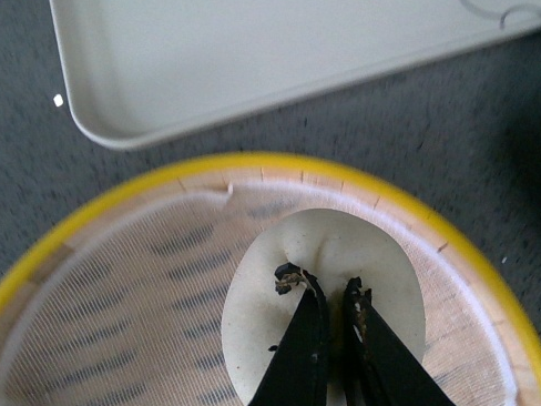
Can you measure the spot at (526, 114) to the spot at (490, 77), in centimetres?
3.0
How far does the spot at (522, 46) lie from the point of view of this shot, in centimetres?
26.1
What's the depth of the spot at (203, 31) in this frame, in centimetres?
28.0
The spot at (130, 7) is less than 40 centimetres from camera, true?
Yes.
What depth would a depth sensor at the camera report for the spot at (58, 33), in centimetres?
27.0
